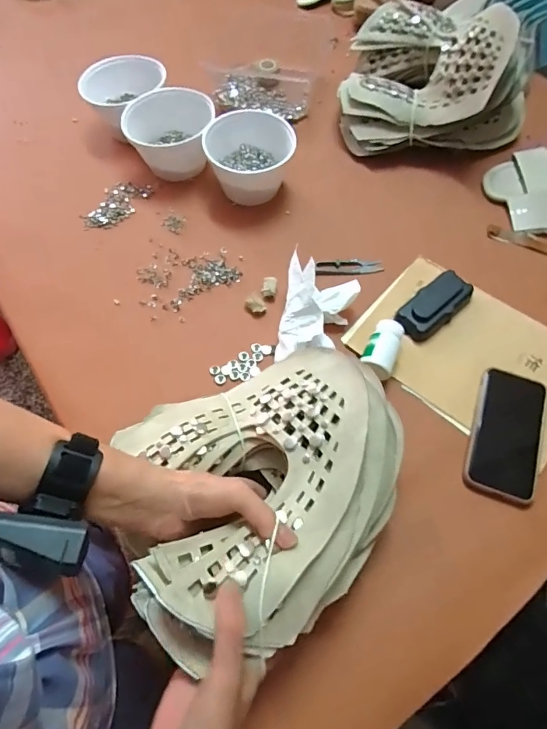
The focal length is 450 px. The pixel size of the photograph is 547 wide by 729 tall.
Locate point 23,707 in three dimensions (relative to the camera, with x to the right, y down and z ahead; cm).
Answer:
(-12.4, 17.0, 23.1)

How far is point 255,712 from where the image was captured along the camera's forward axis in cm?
41.0

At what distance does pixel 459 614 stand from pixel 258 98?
0.792 m

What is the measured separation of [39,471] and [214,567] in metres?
0.149

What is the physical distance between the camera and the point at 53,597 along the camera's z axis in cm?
34.4

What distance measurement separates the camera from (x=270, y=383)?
0.453 metres

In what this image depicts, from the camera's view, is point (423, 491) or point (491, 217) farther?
point (491, 217)

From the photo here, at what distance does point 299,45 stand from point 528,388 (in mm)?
747

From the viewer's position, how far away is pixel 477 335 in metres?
0.566

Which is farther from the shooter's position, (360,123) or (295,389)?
(360,123)

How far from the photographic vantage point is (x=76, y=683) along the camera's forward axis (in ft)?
1.085

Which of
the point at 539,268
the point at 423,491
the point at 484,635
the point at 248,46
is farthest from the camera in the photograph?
the point at 248,46

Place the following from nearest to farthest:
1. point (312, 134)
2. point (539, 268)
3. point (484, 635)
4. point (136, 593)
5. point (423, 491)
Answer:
point (136, 593), point (484, 635), point (423, 491), point (539, 268), point (312, 134)

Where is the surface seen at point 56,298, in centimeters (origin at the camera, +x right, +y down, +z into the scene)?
(-29.4, -9.0, 61.2)

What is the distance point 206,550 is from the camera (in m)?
0.364

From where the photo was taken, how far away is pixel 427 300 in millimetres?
570

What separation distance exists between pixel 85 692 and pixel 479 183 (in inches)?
30.36

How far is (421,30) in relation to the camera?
665 millimetres

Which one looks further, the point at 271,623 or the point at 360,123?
the point at 360,123

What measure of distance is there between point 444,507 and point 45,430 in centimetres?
39.1

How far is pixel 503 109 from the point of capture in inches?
26.56

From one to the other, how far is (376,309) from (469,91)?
343 mm

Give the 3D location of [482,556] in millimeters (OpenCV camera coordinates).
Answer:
(206, 189, 453)
